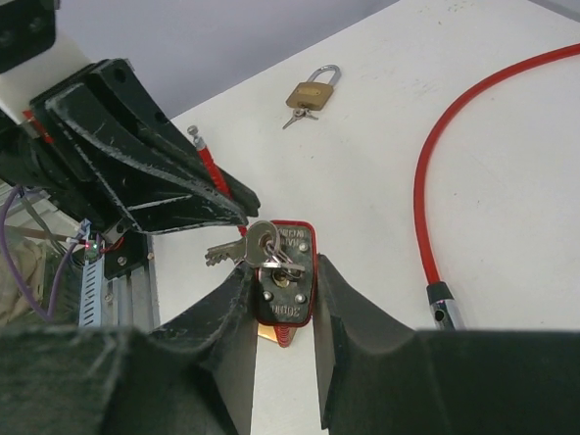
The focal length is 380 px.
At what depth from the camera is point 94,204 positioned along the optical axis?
0.243 m

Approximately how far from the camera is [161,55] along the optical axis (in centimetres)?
75.6

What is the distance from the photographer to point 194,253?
0.532 metres

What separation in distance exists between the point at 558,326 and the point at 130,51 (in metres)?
0.796

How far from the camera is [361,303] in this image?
94 mm

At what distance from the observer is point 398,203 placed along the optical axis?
467 millimetres

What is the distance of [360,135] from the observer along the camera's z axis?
1.829 feet

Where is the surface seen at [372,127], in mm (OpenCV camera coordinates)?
(121, -131, 557)

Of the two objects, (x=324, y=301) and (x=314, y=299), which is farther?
(x=314, y=299)

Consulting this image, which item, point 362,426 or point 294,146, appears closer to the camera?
point 362,426

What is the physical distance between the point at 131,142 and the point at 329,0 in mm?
713

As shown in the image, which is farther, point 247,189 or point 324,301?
point 247,189

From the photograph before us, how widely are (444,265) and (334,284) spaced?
33.3 centimetres

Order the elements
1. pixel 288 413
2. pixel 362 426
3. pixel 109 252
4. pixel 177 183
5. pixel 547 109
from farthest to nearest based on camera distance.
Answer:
pixel 109 252 > pixel 547 109 > pixel 288 413 > pixel 177 183 > pixel 362 426

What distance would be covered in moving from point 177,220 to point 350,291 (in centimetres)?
17.3

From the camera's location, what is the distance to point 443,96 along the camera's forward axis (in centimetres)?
54.7

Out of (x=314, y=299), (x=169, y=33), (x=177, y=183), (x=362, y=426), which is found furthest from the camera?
(x=169, y=33)

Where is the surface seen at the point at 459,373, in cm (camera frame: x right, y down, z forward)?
(1.4, 1.3, 3.2)

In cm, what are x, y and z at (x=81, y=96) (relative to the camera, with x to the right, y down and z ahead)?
(-11.4, -6.6, 20.7)

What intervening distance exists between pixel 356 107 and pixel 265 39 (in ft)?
1.060

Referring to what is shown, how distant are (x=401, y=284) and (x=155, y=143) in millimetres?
291

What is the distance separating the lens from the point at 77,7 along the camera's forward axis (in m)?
0.656

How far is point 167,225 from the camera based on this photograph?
0.252 metres
